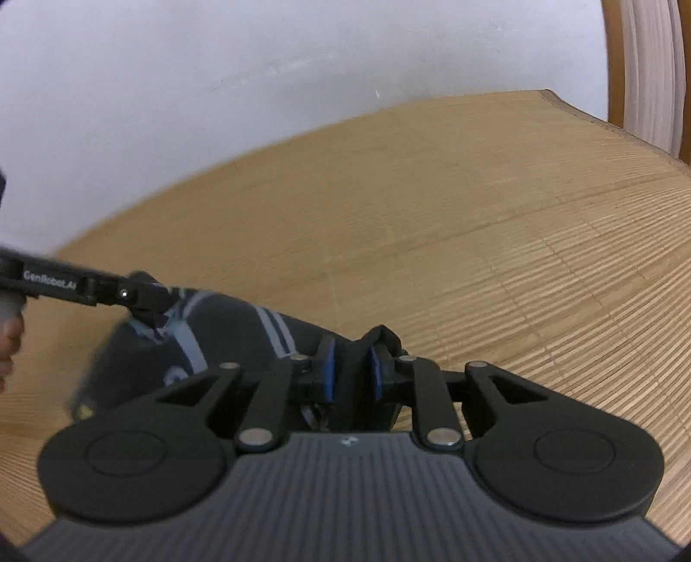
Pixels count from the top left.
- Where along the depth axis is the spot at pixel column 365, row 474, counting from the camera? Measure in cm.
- 5.2 centimeters
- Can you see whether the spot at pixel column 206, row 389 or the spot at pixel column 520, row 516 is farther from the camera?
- the spot at pixel column 206, row 389
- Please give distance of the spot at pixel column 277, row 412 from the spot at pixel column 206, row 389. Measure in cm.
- 2.6 centimeters
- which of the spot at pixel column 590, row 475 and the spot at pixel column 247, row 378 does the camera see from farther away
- the spot at pixel column 247, row 378
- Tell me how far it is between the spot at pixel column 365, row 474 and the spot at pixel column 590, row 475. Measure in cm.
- 4.5 centimeters
